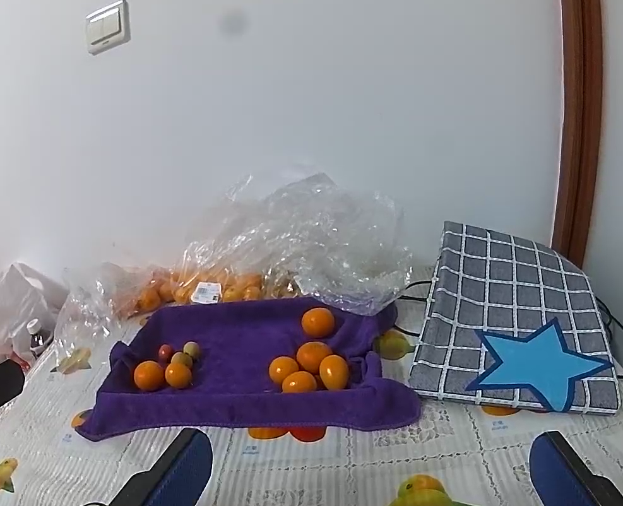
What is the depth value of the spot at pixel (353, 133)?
About 63.0 cm from the camera.
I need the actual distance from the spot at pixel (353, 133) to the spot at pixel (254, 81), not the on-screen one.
That's roughly 19.0 cm.
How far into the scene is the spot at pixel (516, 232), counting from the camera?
It's about 66.8 cm away.
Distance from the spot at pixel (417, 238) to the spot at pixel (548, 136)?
Best guess: 31.5 cm.
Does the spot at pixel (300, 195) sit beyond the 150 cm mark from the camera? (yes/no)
no
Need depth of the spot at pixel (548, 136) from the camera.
Roughly 58.7 cm from the viewpoint.
